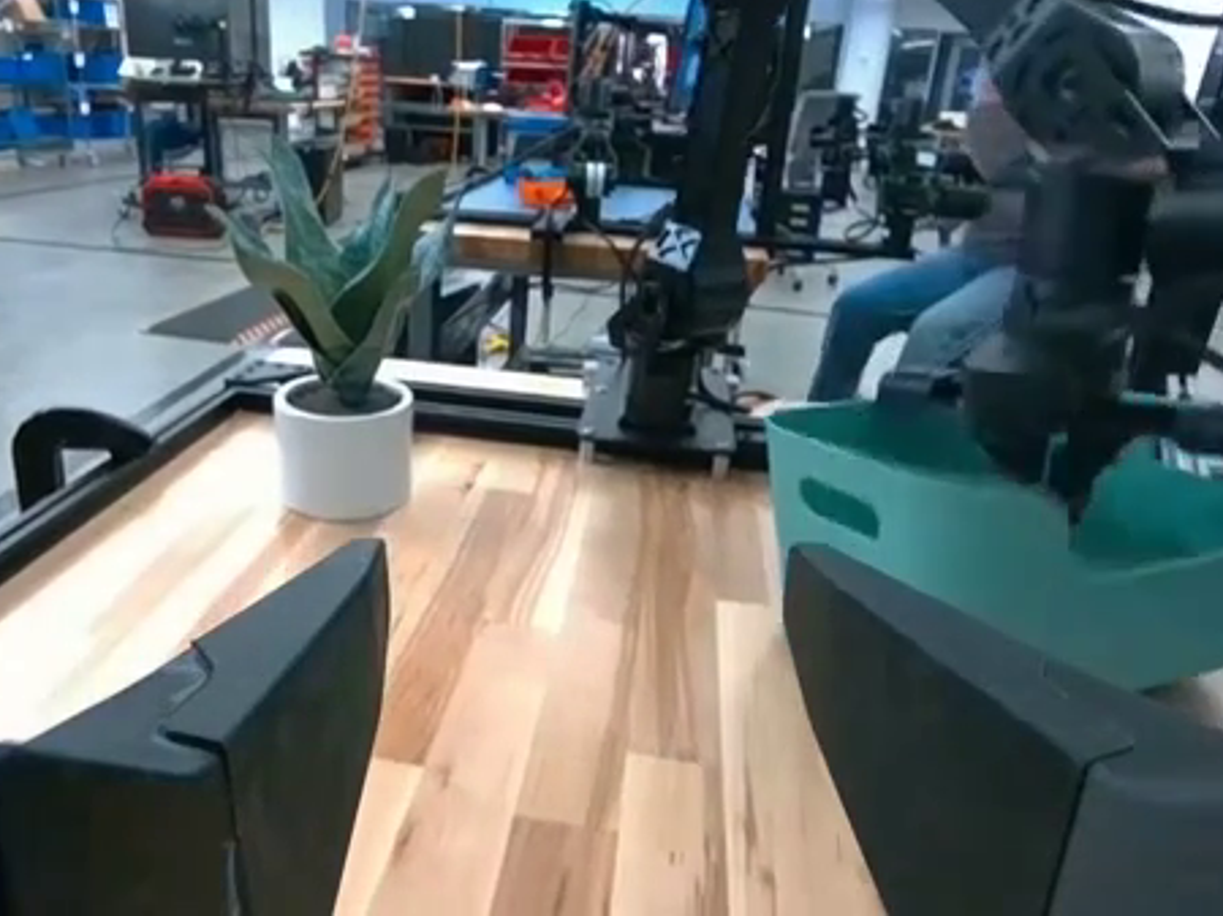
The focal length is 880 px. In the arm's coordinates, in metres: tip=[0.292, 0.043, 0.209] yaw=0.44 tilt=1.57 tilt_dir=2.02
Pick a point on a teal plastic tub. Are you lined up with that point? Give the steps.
Teal plastic tub: pixel (1156, 593)
Going straight down, the gripper lands: below the picture
Error right in the picture ≈ 0.277 m
Error up in the picture ≈ 0.250 m
Picture right, in the arm's axes = (cos(yaw), sin(yaw)) = (cos(0.44), sin(0.44)) = (0.905, 0.426)
Picture up, in the arm's axes = (-sin(yaw), cos(yaw)) = (-0.426, 0.905)
Move = error right × picture right + error up × picture up = 0.277 × (0.905, 0.426) + 0.250 × (-0.426, 0.905) = (0.144, 0.344) m
Goal = tip + move = (0.292, 0.043) + (0.144, 0.344) = (0.436, 0.387) m
Length of the move = √(0.144² + 0.344²) = 0.373 m
Lined up (within 0.02 m)? 0.373 ≥ 0.02, so no
